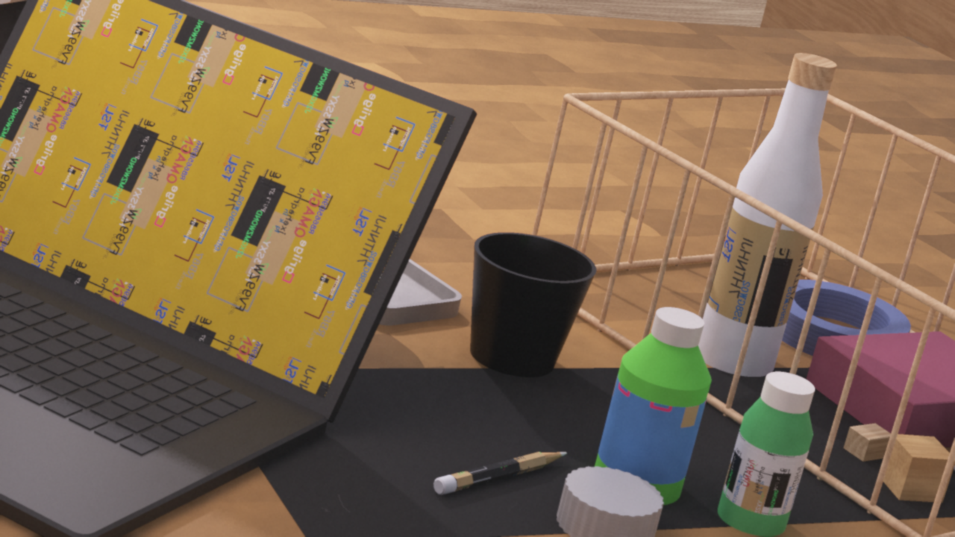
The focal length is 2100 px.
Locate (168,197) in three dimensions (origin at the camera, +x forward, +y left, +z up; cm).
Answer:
(136.2, 20.0, 4.6)

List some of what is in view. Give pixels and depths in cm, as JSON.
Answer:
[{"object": "block", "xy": [867, 441], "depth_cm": 141.2}, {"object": "box", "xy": [890, 380], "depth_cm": 146.2}]

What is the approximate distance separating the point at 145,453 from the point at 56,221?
0.253 metres

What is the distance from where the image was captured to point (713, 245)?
1.765 m

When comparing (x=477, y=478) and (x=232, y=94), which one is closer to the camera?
(x=477, y=478)

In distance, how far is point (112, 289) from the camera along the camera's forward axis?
1.359 m

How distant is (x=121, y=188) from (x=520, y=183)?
1.678 ft

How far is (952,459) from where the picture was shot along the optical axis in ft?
4.227

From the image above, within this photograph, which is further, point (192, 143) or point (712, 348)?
point (712, 348)

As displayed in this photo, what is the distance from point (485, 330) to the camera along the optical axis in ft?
4.669

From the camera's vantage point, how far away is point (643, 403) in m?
1.268

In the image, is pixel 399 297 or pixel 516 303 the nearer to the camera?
pixel 516 303

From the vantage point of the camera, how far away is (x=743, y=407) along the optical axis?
4.789 ft

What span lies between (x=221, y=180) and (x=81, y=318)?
12.5 cm

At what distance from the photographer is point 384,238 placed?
1301mm

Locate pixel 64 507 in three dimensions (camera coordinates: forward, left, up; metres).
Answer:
(1.119, 0.220, -0.127)

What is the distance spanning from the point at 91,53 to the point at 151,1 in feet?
0.177

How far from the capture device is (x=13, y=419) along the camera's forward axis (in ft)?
3.931
